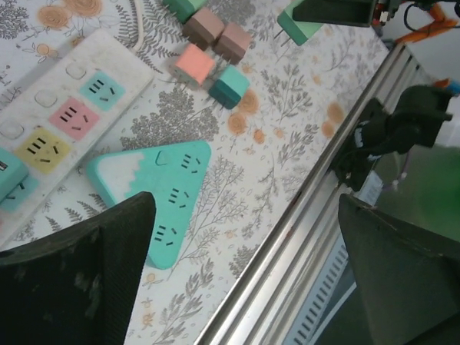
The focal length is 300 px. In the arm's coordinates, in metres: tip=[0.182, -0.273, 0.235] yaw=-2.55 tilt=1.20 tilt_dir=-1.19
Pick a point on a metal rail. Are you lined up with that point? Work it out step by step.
Metal rail: at (307, 207)
Spot straight below the gripper: (152, 225)
Error right in the image ≈ 0.230 m
Error up in the image ≈ 0.036 m
Image right, in the arm's axes = (cos(yaw), sin(yaw)) = (cos(-2.55), sin(-2.55)) = (-0.830, -0.558)
Image up, in the arm's axes = (-sin(yaw), cos(yaw)) = (0.558, -0.830)
Move = error right · image right + error up · image up = 0.230 · (-0.830, -0.558) + 0.036 · (0.558, -0.830) = (-0.171, -0.158) m
New position = tip + move = (0.182, -0.273) + (-0.171, -0.158) = (0.011, -0.431) m
Length of the move = √((-0.171)² + (-0.158)²) = 0.233 m
Lined up (within 0.02 m)? 0.233 ≥ 0.02, so no
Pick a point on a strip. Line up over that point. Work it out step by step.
Strip: at (61, 122)
Spot straight below the gripper: (152, 225)
Error right in the image ≈ -0.103 m
Error up in the image ≈ 0.093 m
Image right, in the arm's axes = (cos(yaw), sin(yaw)) = (cos(-2.55), sin(-2.55)) = (-0.830, -0.558)
Image up, in the arm's axes = (-sin(yaw), cos(yaw)) = (0.558, -0.830)
Move = error right · image right + error up · image up = -0.103 · (-0.830, -0.558) + 0.093 · (0.558, -0.830) = (0.137, -0.020) m
New position = tip + move = (0.182, -0.273) + (0.137, -0.020) = (0.319, -0.293) m
Length of the move = √(0.137² + (-0.020)²) = 0.138 m
Lined up before moving (within 0.02 m)? 0.138 ≥ 0.02, so no
